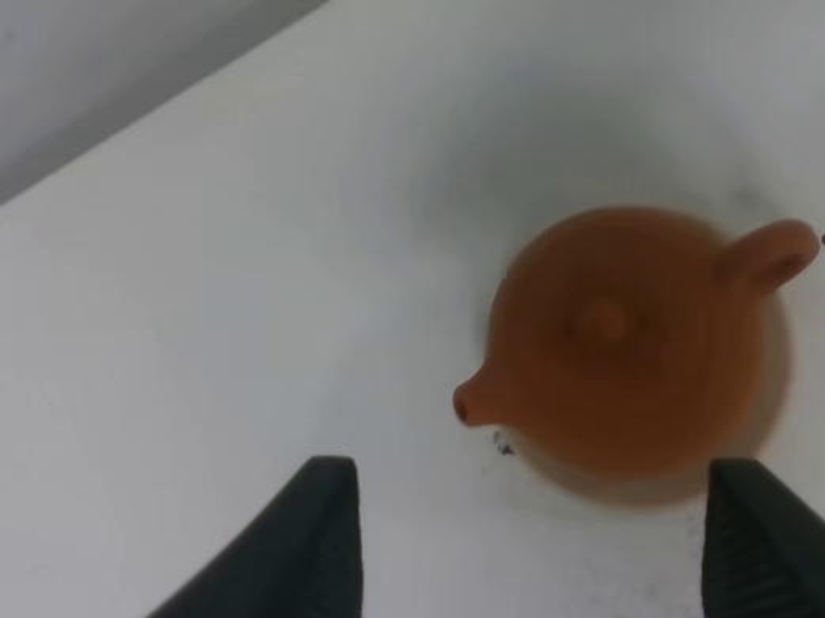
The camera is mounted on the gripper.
Can you tell whether the squat reddish-brown clay teapot at (634, 341) is broader than 47 millimeters?
Yes
Could you estimate how far the squat reddish-brown clay teapot at (634, 341) is from the camera in mm?
Approximately 354 millimeters
